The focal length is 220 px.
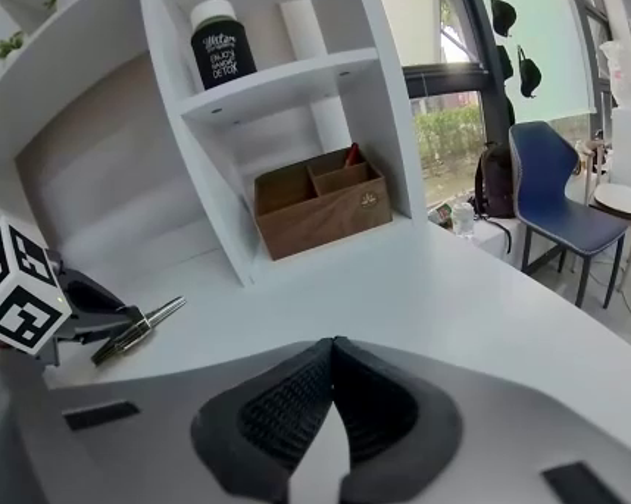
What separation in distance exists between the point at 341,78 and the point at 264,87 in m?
0.123

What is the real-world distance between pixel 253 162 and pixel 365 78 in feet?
1.204

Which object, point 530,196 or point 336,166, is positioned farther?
point 530,196

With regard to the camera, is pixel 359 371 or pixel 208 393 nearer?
pixel 359 371

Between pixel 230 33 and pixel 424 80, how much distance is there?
0.895 meters

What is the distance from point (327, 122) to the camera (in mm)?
503

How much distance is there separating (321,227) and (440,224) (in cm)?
83.6

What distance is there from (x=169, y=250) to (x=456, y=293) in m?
0.590

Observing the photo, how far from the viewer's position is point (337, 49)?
29.4 cm

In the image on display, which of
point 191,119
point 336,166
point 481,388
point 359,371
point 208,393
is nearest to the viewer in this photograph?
point 359,371

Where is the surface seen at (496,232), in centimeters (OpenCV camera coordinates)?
(77.5, -6.7, 77.7)

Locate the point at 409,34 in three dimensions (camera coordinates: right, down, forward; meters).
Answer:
(0.418, -1.002, 0.689)

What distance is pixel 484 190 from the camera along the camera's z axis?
86.9 cm

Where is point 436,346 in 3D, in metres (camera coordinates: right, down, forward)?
(0.088, 0.073, 0.148)

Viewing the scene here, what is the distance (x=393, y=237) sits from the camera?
295 millimetres

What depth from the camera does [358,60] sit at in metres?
0.204

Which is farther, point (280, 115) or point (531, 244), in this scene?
point (531, 244)

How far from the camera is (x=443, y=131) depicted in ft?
3.019

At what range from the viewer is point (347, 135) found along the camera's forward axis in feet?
1.680

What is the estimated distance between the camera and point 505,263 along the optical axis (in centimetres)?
18.2

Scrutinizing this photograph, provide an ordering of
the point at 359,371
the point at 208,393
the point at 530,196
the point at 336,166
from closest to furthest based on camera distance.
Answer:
the point at 359,371
the point at 208,393
the point at 336,166
the point at 530,196

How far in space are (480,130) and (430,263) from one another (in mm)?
1249

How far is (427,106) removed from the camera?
2.792 feet
